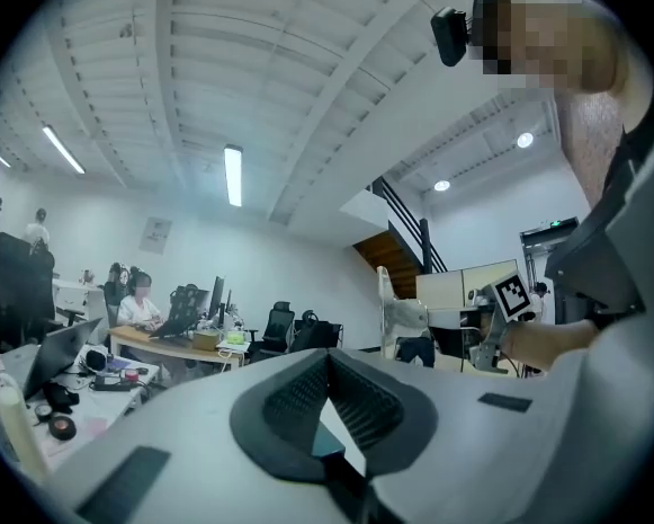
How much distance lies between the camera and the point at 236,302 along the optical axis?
3.55 m

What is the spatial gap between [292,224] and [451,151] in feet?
23.36

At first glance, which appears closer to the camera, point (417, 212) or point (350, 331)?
point (350, 331)

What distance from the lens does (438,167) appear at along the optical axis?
6.25 metres

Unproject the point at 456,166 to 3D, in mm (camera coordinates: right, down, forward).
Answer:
(5849, -4346, 5912)

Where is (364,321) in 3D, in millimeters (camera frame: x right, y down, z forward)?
(1207, 1955, 5284)

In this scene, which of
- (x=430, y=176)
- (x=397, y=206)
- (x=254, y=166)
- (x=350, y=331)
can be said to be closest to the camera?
(x=254, y=166)

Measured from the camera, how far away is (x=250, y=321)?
363.6 cm

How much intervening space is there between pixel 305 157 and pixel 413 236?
3545 mm

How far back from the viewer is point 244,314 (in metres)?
3.59

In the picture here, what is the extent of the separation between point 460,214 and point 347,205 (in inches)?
261.64

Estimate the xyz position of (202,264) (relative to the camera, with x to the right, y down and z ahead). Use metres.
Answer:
(-2.739, 0.055, 3.246)

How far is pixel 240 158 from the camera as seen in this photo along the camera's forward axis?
6.114 feet

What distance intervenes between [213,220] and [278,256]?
5.978ft

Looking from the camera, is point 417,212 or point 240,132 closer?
point 240,132

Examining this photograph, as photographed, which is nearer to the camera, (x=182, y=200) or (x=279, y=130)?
(x=279, y=130)

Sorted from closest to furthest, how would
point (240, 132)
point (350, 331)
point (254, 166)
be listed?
point (240, 132) < point (254, 166) < point (350, 331)

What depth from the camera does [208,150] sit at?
2.27 metres

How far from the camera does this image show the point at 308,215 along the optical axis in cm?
357.5

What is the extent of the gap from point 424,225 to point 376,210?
221.3 cm

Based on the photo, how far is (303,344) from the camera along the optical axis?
2323 mm

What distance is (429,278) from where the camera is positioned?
3.78 meters

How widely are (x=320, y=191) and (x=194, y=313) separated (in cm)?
263.0
